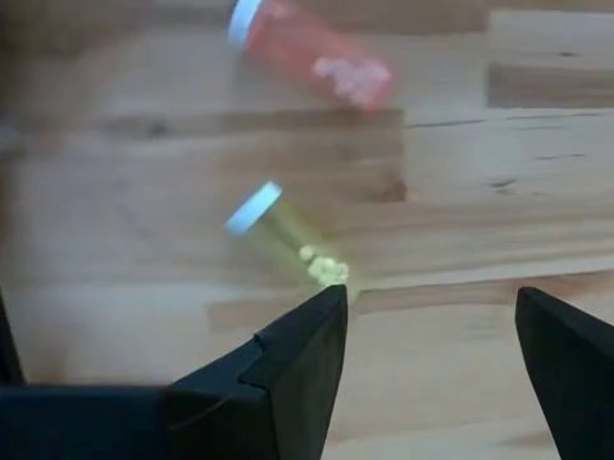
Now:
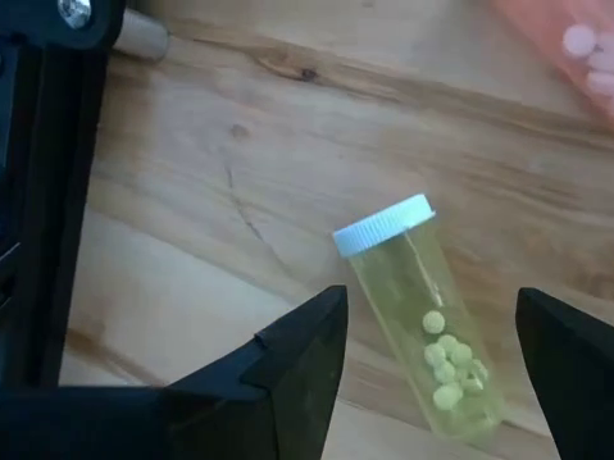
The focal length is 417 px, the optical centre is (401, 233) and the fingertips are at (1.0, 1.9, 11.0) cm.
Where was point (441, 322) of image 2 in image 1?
[310, 250]
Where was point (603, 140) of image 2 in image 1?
[355, 118]
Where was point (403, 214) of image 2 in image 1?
[264, 197]
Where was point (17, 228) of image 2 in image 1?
out of view
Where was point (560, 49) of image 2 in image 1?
[314, 74]
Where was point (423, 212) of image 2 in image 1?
[275, 191]
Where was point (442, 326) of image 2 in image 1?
[311, 252]
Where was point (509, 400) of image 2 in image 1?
[363, 276]
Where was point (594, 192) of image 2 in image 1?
[363, 147]
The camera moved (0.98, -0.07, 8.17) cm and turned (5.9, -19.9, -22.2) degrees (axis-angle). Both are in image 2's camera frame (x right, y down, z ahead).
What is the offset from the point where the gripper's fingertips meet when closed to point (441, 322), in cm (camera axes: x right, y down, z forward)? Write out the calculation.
In image 1: (310, 250)
Lens distortion: small
With the camera's turn undone = (310, 250) rotated by (-5.9, 19.9, 22.2) degrees = (445, 284)
Parallax in y = 284 − 322 = -38 px
Pixels from centre = 284 − 233 = 51 px
Depth = (focal length × move down − pixels from centre × move ahead) ÷ parallax = (417 × (-0.07) − 51 × 8.17) ÷ (-38) = (-29.19 − 416.67) ÷ (-38) = -445.86 ÷ (-38) = 11.7 cm
Right of the camera = (x − centre x) × depth ÷ focal length = (441 − 401) × 11.7 ÷ 417 = 1.1 cm
Down from the camera = (y − centre y) × depth ÷ focal length = (322 − 233) × 11.7 ÷ 417 = 2.5 cm
Offset = (right, down, depth) − fingertips = (1.1, 2.5, 11.7) − (1.0, 1.9, 11.0) = (0.1, 0.6, 0.7) cm
Would closing now pinch that exact spot? maybe
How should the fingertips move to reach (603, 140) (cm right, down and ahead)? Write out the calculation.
In image 1: (355, 118)
Lens distortion: small
With the camera's turn undone = (355, 118) rotated by (-5.9, 19.9, 22.2) degrees = (538, 178)
Parallax in x = 538 − 603 = -65 px
Pixels from centre = 538 − 401 = 137 px
Depth = (focal length × move right − pixels from centre × move ahead) ÷ parallax = (417 × 0.98 − 137 × 8.17) ÷ (-65) = (408.66 − 1119.29) ÷ (-65) = -710.63 ÷ (-65) = 10.9 cm
Right of the camera = (x − centre x) × depth ÷ focal length = (603 − 401) × 10.9 ÷ 417 = 5.3 cm
Down from the camera = (y − centre y) × depth ÷ focal length = (140 − 233) × 10.9 ÷ 417 = -2.4 cm
Offset = (right, down, depth) − fingertips = (5.3, -2.4, 10.9) − (1.0, 1.9, 11.0) = (4.3, -4.3, -0.1) cm
Would closing now pinch that exact spot? no
